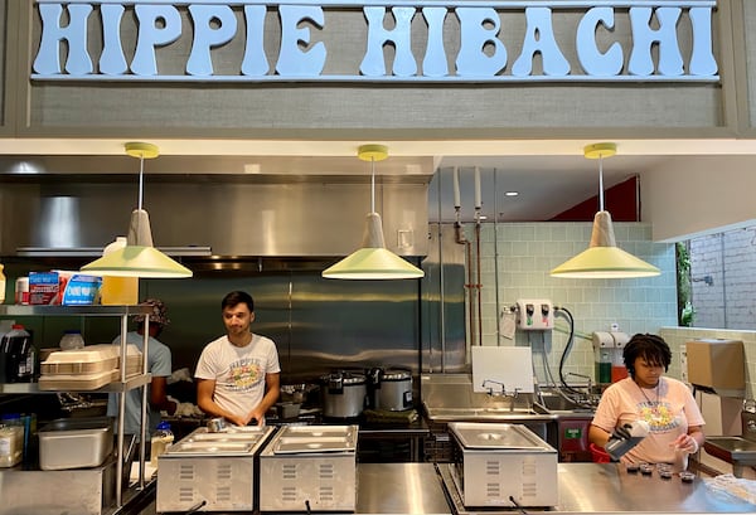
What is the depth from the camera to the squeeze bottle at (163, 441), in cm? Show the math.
Edge pixels: (170, 424), (150, 461)
Real size parallel to the image plane ≈ 17.4 cm
Apparent size = √((170 − 150)² + (461 − 424)²) = 42 px
Focal length ≈ 580 px
Distance from the camera = focal length × real size ÷ apparent size = 580 × 17.4 ÷ 42 = 240.3 cm
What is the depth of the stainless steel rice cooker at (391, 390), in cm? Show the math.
Edge pixels: (393, 368), (393, 411)
Real size parallel to the image plane ≈ 30.1 cm
Apparent size = 411 − 368 = 43 px
Distance from the camera = focal length × real size ÷ apparent size = 580 × 30.1 ÷ 43 = 406.0 cm
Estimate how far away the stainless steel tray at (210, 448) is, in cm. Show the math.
Edge pixels: (169, 448), (252, 448)
Real size parallel to the image plane ≈ 28.4 cm
Apparent size = 252 − 169 = 83 px
Distance from the camera = focal length × real size ÷ apparent size = 580 × 28.4 ÷ 83 = 198.5 cm
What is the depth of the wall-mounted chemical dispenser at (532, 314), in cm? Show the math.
Edge pixels: (517, 314), (554, 314)
Real size parallel to the image plane ≈ 29.4 cm
Apparent size = 554 − 517 = 37 px
Distance from the camera = focal length × real size ÷ apparent size = 580 × 29.4 ÷ 37 = 460.9 cm
